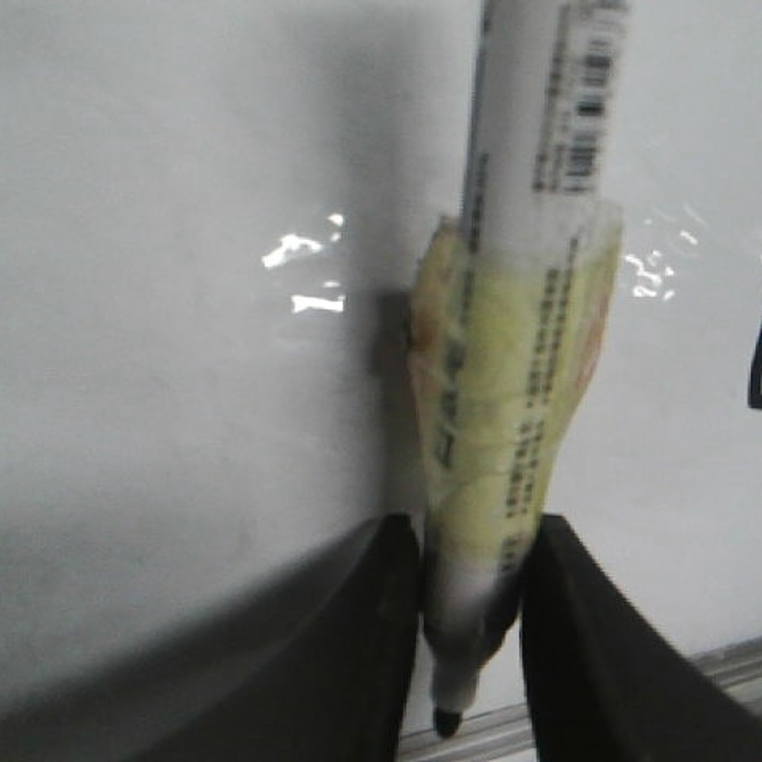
State the lateral offset of the whiteboard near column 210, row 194 with respect to the gripper tips. (Unit: m)

Left by 0.04 m

What is the current distance between the fingertips and the marker near column 513, row 289, in m?

0.05 m

How far in front of the end effector tip, along its axis, is the whiteboard, in m?

0.01 m

Quick one: in the hand's frame, is the whiteboard up or down from the tool line, and how far, in m?

Up by 0.05 m

